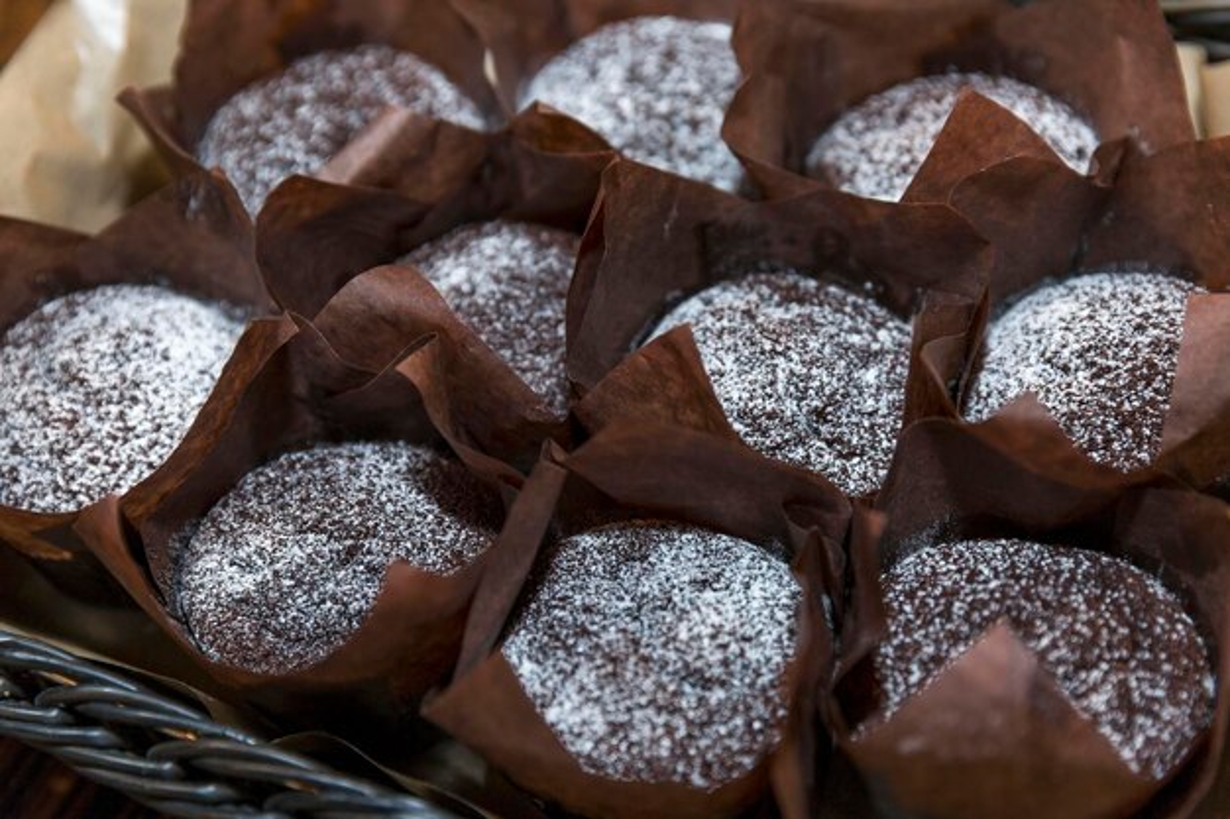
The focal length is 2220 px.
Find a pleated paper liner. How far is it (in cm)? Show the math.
Pixel: (295, 423)
Edges: (291, 725), (350, 305)
Apparent size = sqrt((350 - 291)**2 + (725 - 305)**2) = 424 px
Physical size ~ 9.1 cm
Depth = focal length * physical size / apparent size = 2220 * 9.1 / 424 = 47.6 cm
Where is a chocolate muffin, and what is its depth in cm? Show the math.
Pixel: (1063, 631)
Edges: (883, 580), (1213, 690)
Apparent size = sqrt((1213 - 883)**2 + (690 - 580)**2) = 348 px
Physical size ~ 6.9 cm
Depth = focal length * physical size / apparent size = 2220 * 6.9 / 348 = 44.0 cm
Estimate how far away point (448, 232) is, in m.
0.56
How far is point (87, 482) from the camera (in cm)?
50.6
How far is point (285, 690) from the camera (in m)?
0.46
